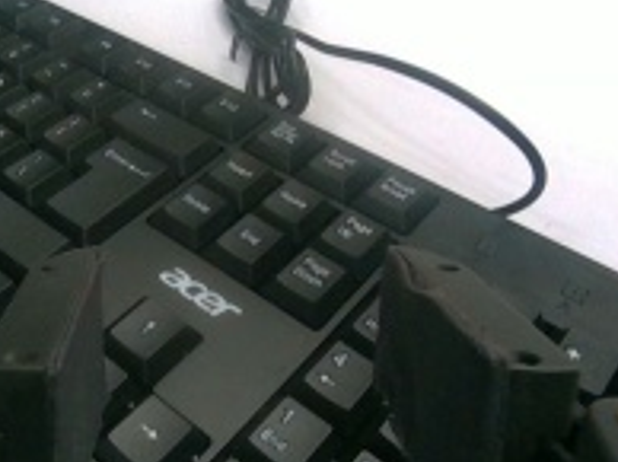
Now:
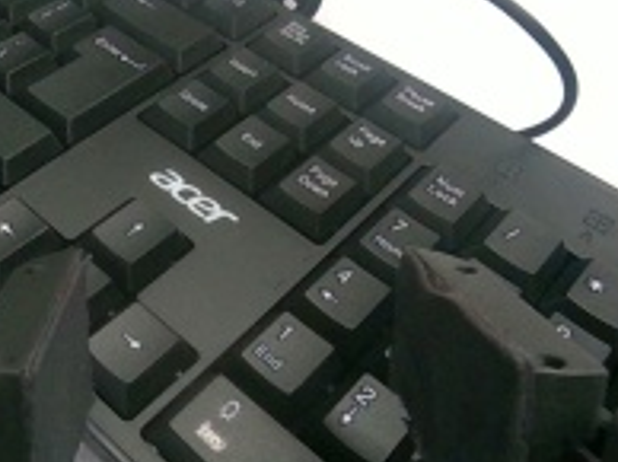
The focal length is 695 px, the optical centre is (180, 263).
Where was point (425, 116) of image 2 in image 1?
[407, 203]
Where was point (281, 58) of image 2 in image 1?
[274, 157]
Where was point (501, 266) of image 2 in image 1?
hidden
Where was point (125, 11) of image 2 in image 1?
[131, 123]
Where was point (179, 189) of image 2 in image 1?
[187, 286]
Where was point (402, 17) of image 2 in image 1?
[387, 104]
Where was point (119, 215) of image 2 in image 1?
[134, 314]
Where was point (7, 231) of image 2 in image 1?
hidden
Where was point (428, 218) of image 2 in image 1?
hidden
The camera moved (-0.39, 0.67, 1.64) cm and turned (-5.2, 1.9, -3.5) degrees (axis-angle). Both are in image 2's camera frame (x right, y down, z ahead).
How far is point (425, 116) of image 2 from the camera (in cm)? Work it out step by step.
In image 1: (407, 203)
Lens distortion: small
Without the rotation = (407, 203) rotated by (5.2, -1.9, 3.5) degrees = (389, 153)
Parallax in y = 153 - 116 = 37 px
Pixels from centre = 153 - 263 = -110 px
Depth = (focal length * move down - pixels from centre * move ahead) / parallax = (695 * 0.67 - (-110) * 1.64) / 37 = (465.65 - (-180.4)) / 37 = 646.05 / 37 = 17.5 cm
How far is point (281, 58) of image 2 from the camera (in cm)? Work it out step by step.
In image 1: (274, 157)
Lens distortion: small
Without the rotation = (274, 157) rotated by (5.2, -1.9, 3.5) degrees = (260, 97)
Parallax in y = 97 - 58 = 39 px
Pixels from centre = 97 - 263 = -166 px
Depth = (focal length * move down - pixels from centre * move ahead) / parallax = (695 * 0.67 - (-166) * 1.64) / 39 = (465.65 - (-272.24)) / 39 = 737.89 / 39 = 18.9 cm
